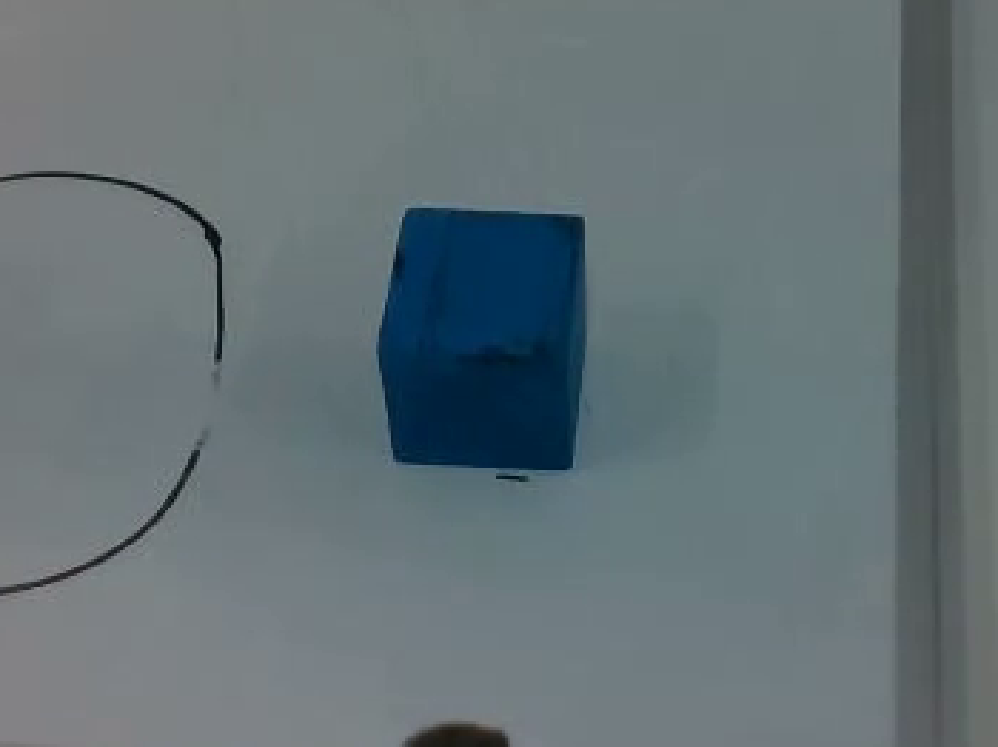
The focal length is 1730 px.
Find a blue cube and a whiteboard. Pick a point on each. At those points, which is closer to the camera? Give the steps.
Blue cube: at (483, 337), depth ≈ 44.1 cm
Whiteboard: at (58, 152), depth ≈ 56.8 cm
Depths: 44.1 < 56.8
Closer to the camera: blue cube
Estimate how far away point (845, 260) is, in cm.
52.5
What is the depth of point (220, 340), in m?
0.513
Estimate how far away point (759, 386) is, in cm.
49.5
